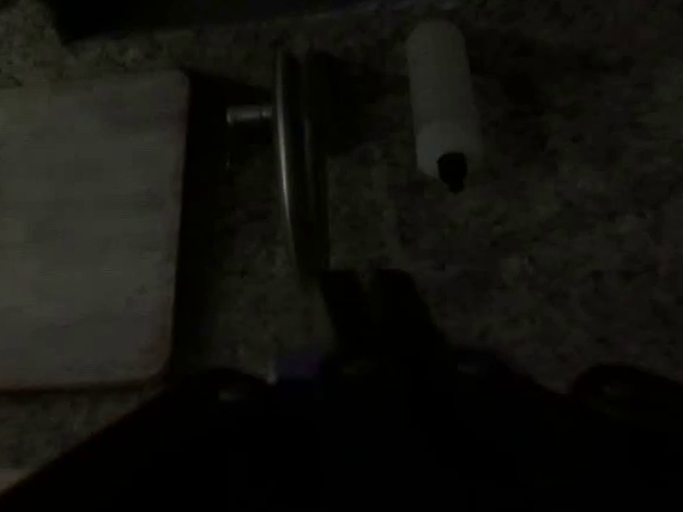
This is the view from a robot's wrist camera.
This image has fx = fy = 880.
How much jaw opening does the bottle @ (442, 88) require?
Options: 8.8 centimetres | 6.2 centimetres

6.2 centimetres

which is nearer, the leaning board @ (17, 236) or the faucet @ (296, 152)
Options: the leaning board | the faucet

the faucet

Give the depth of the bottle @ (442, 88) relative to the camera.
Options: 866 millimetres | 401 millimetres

866 millimetres

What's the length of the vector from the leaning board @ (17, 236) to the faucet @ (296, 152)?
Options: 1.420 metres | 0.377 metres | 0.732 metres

0.377 metres

